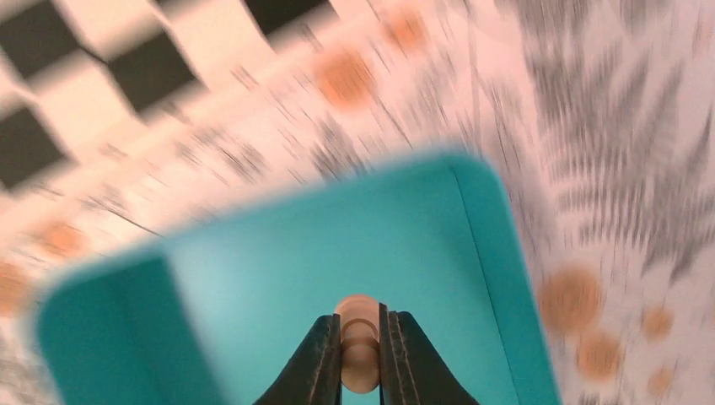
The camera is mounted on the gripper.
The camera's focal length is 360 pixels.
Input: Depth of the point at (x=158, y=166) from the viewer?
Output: Close to 0.180 m.
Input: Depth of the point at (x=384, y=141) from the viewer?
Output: Close to 0.188 m.
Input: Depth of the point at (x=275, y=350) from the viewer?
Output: Close to 0.194 m.
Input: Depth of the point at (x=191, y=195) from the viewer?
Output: Close to 0.183 m.
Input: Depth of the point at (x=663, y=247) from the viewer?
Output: Close to 0.206 m.
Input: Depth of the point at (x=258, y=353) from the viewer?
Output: Close to 0.194 m.
